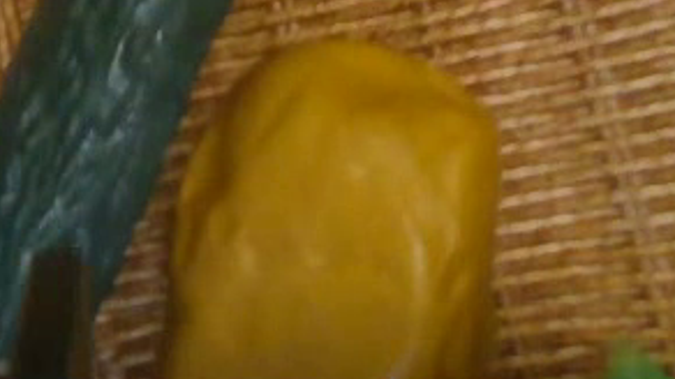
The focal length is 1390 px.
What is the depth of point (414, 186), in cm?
24.6
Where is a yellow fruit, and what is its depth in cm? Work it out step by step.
Location: (340, 253)
Edge pixels: (170, 261), (490, 289)
Span in the image = √((490 - 170)² + (289 - 261)²) = 321 px
Real span ≈ 5.7 cm
Depth = focal length · real span / span in the image = 1390 · 5.7 / 321 = 24.7 cm
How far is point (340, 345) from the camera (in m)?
0.242
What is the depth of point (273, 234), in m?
0.249
